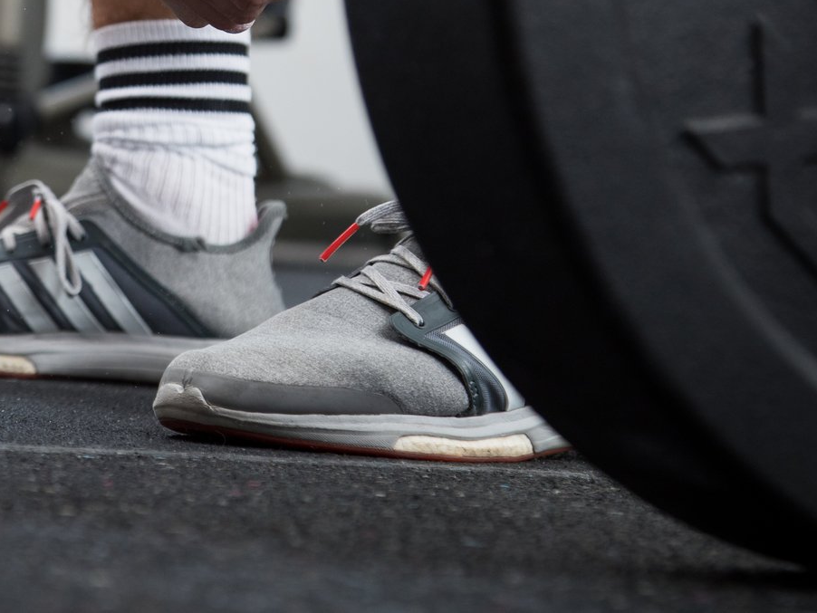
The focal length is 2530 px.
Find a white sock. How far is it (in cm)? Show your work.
Location: (177, 126)
Edges: (143, 20), (216, 243)
Span in pixels = sqrt((216 - 143)^2 + (243 - 20)^2) = 235 px
Real span ≈ 13.1 cm
Distance from the camera = focal length * real span / span in pixels = 2530 * 13.1 / 235 = 141.0 cm
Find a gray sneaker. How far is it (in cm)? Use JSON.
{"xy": [46, 296], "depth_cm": 141.6}
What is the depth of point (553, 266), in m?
0.874
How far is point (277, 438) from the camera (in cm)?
118.4
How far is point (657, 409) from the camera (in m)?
0.875
